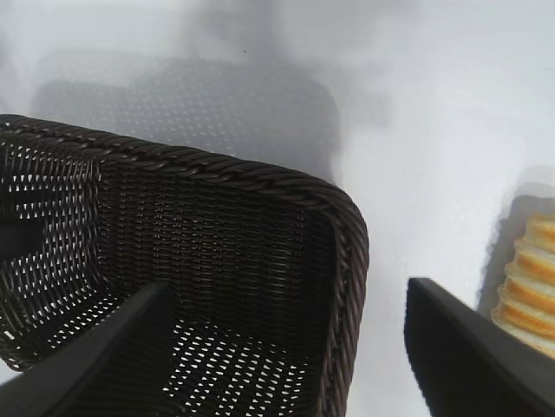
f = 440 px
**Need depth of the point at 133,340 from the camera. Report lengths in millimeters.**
94mm

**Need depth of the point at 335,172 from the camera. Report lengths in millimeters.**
315mm

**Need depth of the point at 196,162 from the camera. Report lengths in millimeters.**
256mm

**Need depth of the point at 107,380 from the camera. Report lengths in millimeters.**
81mm

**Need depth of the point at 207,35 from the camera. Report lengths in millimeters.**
347mm

